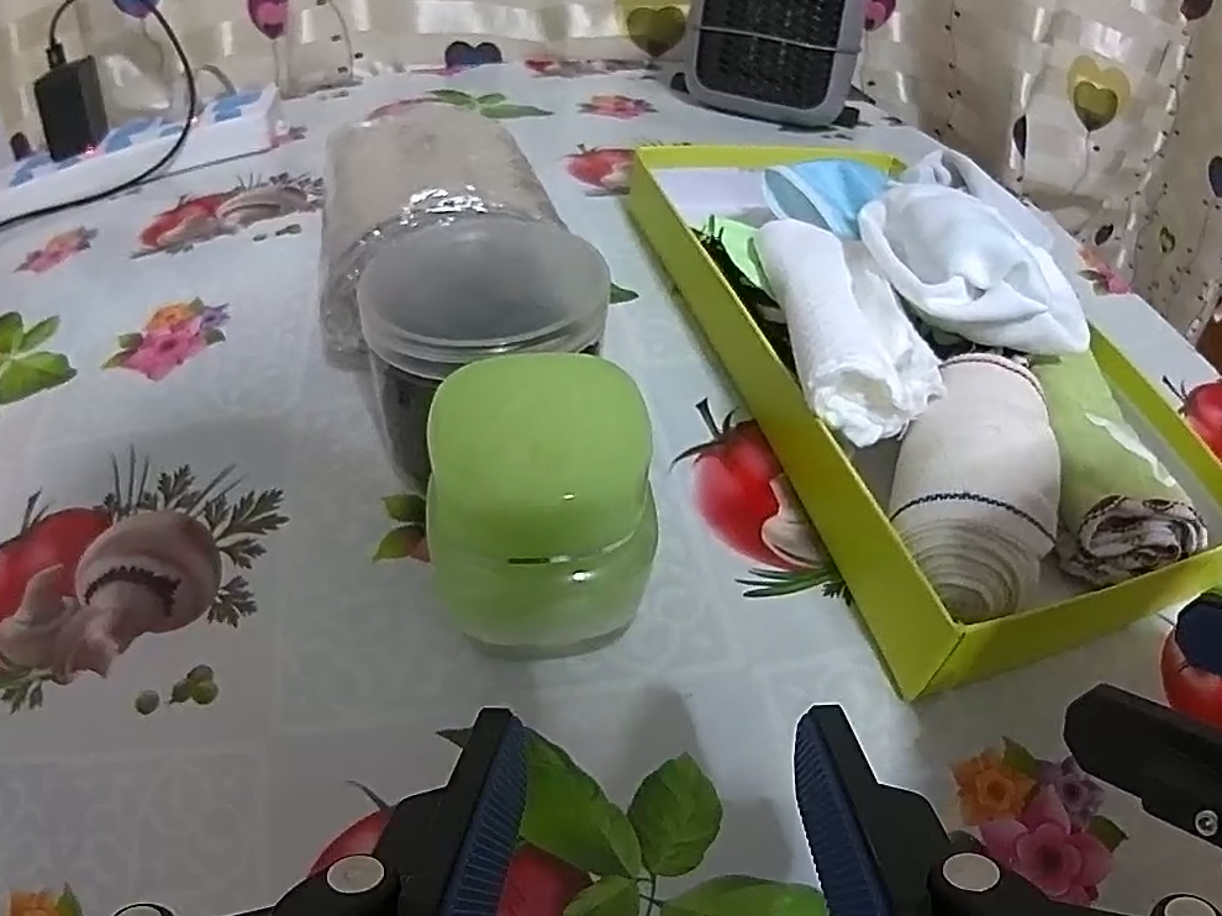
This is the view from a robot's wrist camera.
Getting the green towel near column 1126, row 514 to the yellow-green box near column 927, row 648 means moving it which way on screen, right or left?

Left.

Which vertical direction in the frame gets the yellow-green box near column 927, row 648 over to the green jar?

Up.

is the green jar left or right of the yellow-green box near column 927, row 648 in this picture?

Left.

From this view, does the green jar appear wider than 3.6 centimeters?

Yes.

